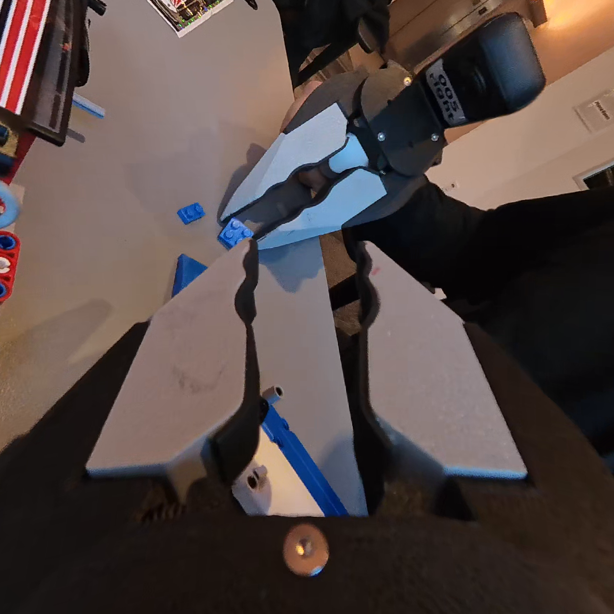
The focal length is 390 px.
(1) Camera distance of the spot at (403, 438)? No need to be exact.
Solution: Approximately 0.07 m.
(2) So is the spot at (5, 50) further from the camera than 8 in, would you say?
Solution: Nope
